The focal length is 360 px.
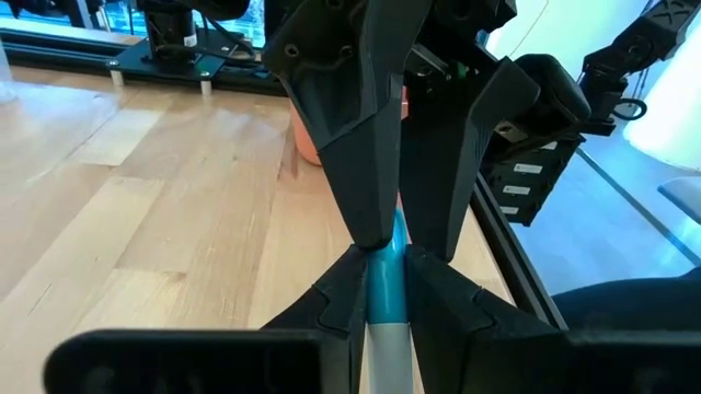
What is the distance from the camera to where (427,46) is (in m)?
0.139

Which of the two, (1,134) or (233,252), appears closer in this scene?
(233,252)

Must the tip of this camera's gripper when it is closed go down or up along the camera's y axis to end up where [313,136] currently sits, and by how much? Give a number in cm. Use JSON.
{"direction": "up", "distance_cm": 3.8}

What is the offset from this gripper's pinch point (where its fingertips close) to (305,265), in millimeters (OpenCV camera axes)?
(-46, 28, 150)

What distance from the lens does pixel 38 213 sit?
0.856ft

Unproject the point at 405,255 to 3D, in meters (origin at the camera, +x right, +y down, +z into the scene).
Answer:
(0.015, 0.016, 0.101)

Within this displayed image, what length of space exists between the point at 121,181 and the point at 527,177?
53.9cm

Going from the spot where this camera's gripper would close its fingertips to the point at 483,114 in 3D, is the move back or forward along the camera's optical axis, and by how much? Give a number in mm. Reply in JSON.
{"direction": "forward", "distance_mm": 21}

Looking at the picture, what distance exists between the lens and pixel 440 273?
0.084 metres

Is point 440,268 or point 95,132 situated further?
point 95,132

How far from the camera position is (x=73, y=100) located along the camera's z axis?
1.304 ft

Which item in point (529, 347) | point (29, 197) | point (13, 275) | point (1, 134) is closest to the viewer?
point (529, 347)

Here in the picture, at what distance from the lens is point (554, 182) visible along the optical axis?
565 mm

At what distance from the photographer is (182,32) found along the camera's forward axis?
0.449 metres

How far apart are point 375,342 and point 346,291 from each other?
0.090 ft

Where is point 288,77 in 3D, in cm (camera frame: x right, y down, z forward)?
(-2.2, -4.1, 11.8)

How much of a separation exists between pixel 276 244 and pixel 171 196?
0.343ft

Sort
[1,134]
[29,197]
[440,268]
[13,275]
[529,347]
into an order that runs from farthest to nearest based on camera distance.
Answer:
[1,134]
[29,197]
[13,275]
[440,268]
[529,347]

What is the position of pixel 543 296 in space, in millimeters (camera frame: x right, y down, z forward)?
(141, 71, 263)

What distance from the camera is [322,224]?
0.295 meters

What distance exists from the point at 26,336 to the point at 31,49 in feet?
1.448

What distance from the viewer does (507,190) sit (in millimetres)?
572

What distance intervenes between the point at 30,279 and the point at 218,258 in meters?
0.110

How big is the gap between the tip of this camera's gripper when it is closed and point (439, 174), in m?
0.038

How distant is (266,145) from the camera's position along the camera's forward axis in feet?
1.253

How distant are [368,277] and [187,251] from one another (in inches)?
7.93

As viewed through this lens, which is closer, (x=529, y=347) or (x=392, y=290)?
(x=529, y=347)
